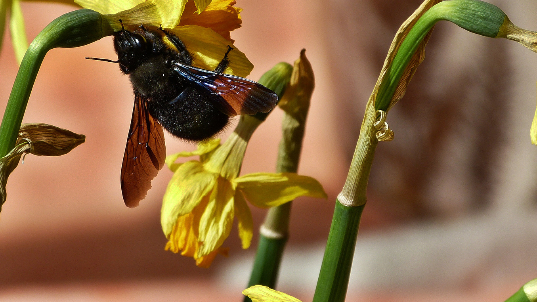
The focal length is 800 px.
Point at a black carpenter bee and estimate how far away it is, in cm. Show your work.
Location: (175, 101)
Endpoints: (121, 194), (228, 46)
Size in pixels = sqrt((228 - 121)^2 + (194 - 46)^2) = 183 px
Physical size ≈ 2.9 cm
Distance from the camera = focal length * physical size / size in pixels = 800 * 2.9 / 183 = 12.7 cm
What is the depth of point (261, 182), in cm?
12.0
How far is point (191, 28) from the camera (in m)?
0.12
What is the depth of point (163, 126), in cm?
13.0
